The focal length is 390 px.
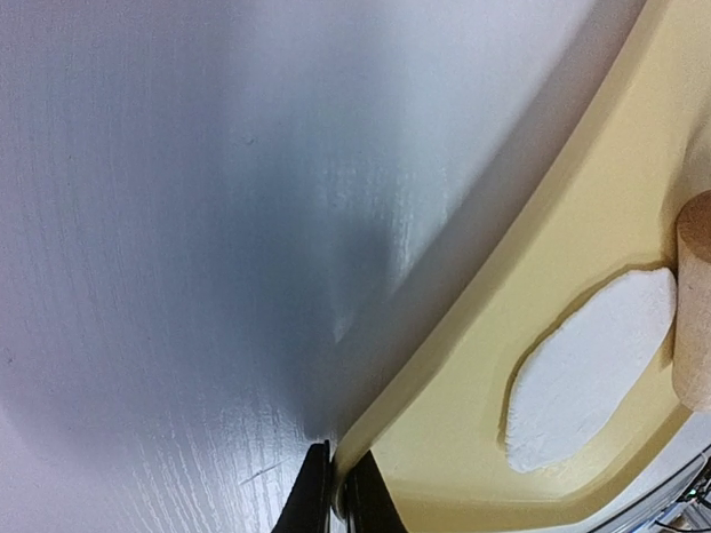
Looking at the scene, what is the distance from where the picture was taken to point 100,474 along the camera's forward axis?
8.9cm

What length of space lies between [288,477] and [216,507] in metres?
0.029

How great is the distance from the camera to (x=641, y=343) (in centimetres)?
11.8

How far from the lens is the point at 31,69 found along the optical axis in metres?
0.048

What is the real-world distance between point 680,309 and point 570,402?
0.188ft

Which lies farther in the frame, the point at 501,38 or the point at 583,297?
the point at 583,297

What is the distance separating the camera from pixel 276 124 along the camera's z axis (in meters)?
0.065

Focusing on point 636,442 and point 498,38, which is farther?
point 636,442

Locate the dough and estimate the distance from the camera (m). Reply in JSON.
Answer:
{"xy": [588, 374], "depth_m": 0.113}

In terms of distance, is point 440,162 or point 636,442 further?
point 636,442

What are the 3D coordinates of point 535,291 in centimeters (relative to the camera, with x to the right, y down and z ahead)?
(4.6, 0.6, 9.3)

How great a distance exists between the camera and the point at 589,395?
0.119m

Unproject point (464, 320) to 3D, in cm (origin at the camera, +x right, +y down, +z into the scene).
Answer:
(2.6, 1.3, 9.0)

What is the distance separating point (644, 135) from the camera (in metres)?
0.084

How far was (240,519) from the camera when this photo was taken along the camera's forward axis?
0.110 metres

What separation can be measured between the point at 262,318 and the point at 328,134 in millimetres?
40

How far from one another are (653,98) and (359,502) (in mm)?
125

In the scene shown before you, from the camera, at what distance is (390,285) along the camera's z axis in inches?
3.35
